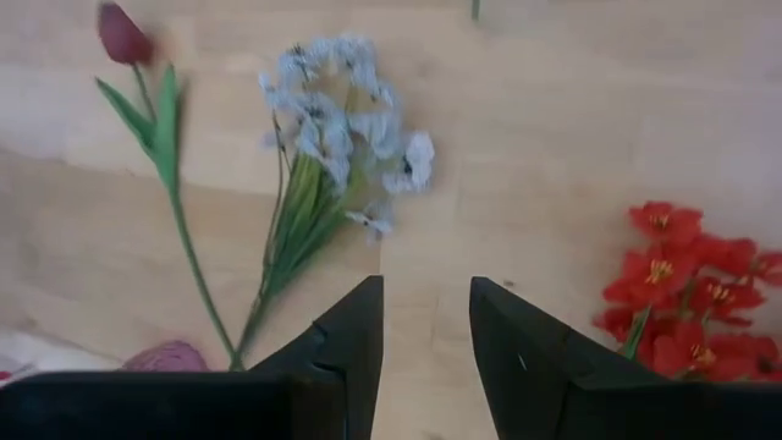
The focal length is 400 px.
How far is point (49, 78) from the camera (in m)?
0.396
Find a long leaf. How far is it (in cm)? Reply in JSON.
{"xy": [139, 126], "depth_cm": 35.0}
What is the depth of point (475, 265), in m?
0.268
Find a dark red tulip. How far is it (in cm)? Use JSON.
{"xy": [128, 47], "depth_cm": 32.4}
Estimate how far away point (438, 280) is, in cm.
27.8
